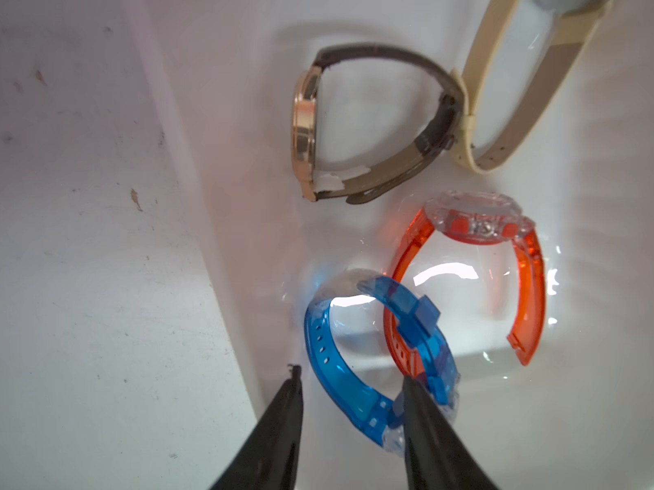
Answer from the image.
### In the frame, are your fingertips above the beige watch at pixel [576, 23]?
No.

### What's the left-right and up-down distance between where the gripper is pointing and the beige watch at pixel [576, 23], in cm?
Jog 8.9cm right and 11.1cm up.

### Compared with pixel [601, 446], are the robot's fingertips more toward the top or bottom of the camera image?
The robot's fingertips are nearer the top of the camera image than pixel [601, 446].

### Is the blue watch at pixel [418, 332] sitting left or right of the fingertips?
Right, as far as I can tell.

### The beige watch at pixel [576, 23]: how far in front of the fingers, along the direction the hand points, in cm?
Something like 7.0cm.

